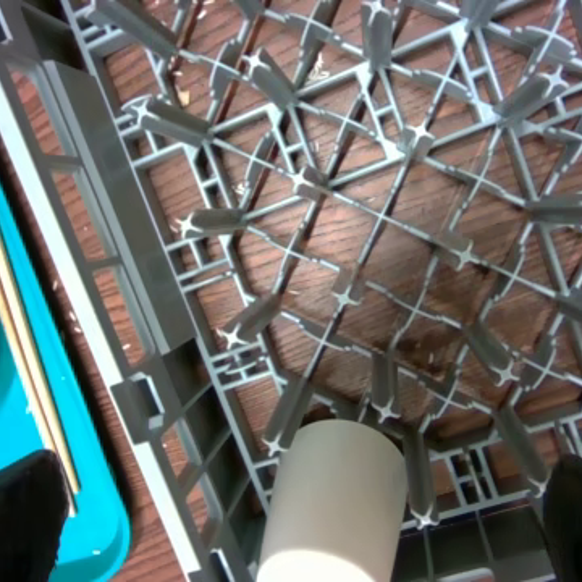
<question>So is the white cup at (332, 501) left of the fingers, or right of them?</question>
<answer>right</answer>
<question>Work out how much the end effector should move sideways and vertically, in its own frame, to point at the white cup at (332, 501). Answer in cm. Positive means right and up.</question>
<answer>1.3, -12.2</answer>
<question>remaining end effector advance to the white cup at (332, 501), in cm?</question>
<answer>11.1</answer>
